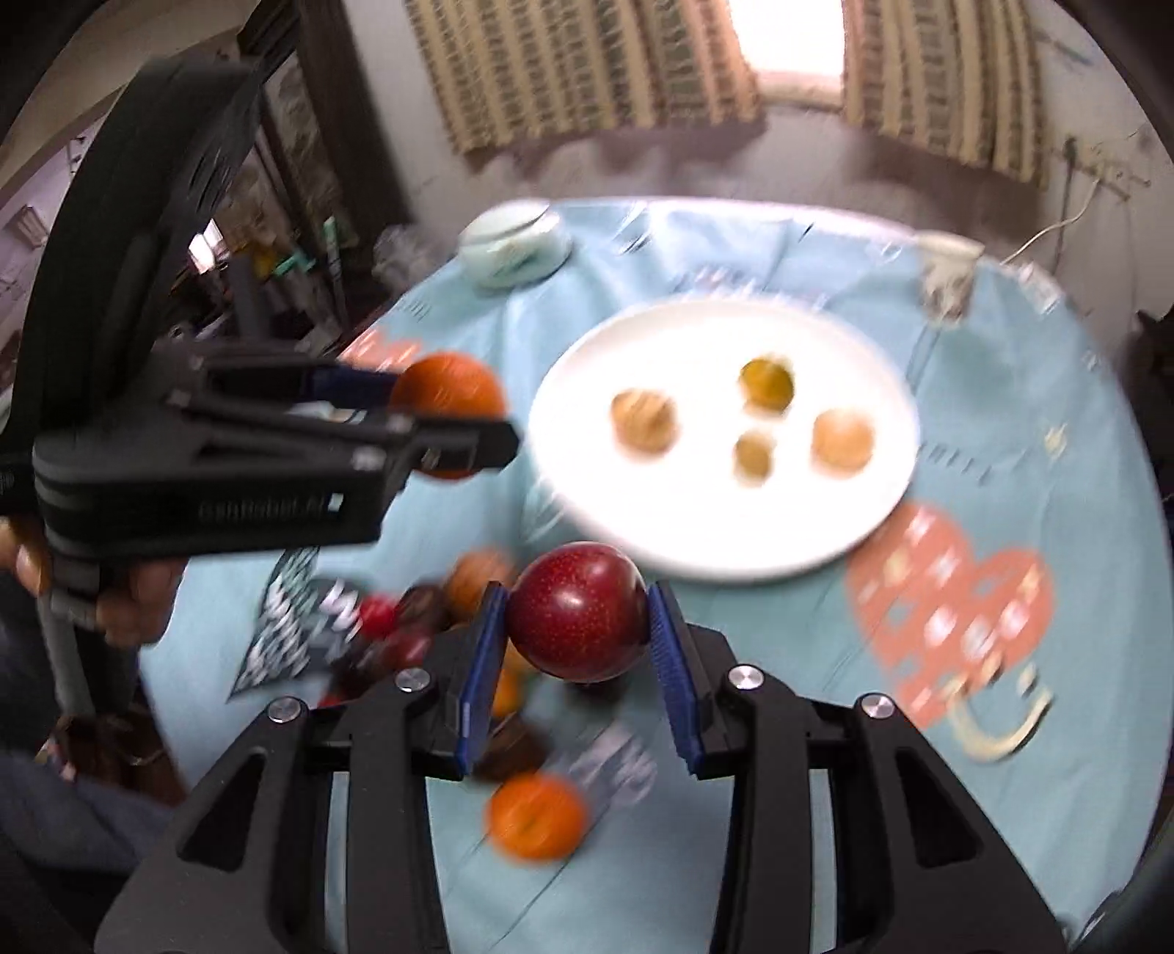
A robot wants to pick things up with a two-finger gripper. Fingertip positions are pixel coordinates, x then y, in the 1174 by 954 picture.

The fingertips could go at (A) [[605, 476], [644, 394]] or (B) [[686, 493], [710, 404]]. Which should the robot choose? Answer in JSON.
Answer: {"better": "A", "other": "misses"}

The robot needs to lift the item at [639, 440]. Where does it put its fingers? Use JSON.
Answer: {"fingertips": [[599, 443], [693, 427]]}

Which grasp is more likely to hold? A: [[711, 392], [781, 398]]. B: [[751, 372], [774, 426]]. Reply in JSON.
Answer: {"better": "B", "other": "finger_hits_object"}

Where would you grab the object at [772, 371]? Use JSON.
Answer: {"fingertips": [[729, 393], [801, 401]]}

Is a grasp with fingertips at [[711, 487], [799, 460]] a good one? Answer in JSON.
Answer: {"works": true}

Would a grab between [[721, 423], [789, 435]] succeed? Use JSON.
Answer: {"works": false, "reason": "misses"}

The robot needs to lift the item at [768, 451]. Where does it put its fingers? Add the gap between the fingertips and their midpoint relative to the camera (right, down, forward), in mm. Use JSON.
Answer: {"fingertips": [[714, 462], [788, 471]], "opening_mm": 46, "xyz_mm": [104, -8, 262]}

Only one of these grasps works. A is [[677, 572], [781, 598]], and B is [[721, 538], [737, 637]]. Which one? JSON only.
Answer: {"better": "B", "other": "finger_hits_object"}

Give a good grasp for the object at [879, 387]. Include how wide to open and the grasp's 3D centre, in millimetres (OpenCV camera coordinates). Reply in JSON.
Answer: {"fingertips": [[793, 446], [921, 473]], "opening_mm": 90, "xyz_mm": [173, -12, 242]}

